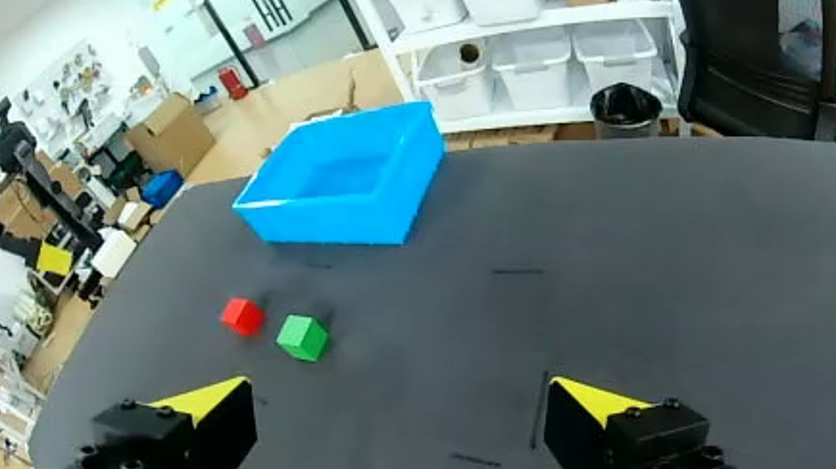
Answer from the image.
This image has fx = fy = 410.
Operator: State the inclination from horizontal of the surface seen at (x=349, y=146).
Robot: 83°
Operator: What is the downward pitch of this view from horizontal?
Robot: 41°
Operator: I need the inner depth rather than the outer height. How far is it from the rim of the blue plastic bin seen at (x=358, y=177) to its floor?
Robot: 0.070 m
